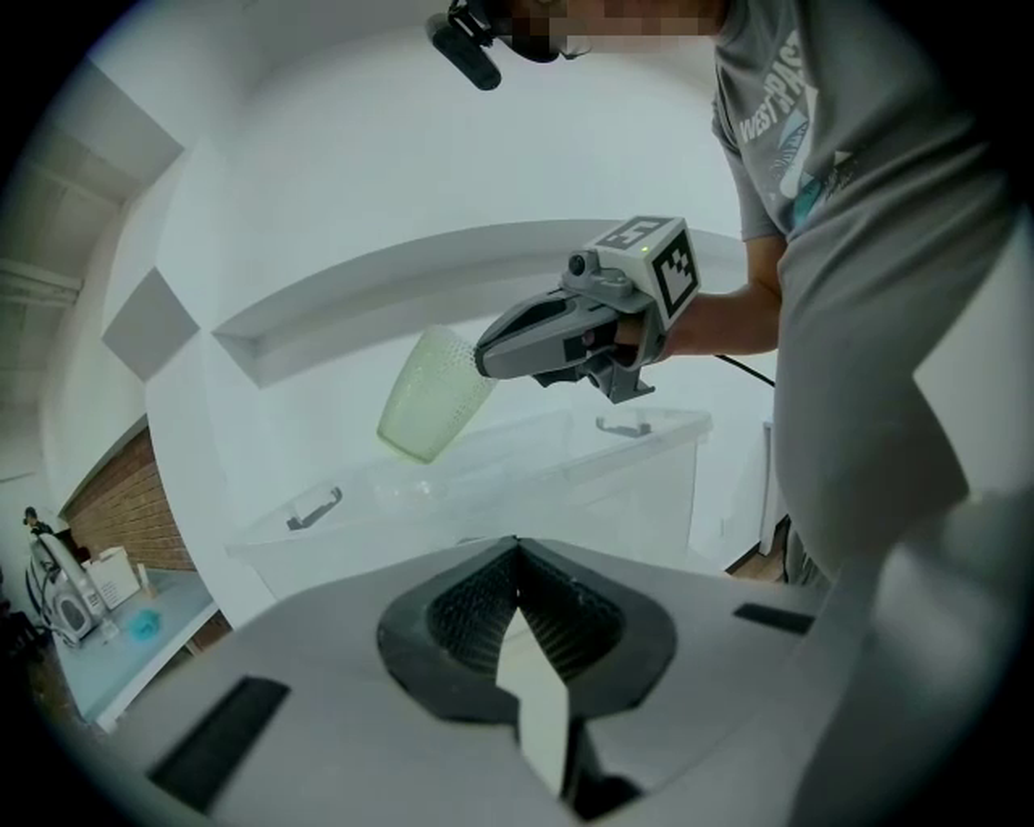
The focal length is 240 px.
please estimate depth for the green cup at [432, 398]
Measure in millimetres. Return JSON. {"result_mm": 185}
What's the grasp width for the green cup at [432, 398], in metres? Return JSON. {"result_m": 0.067}
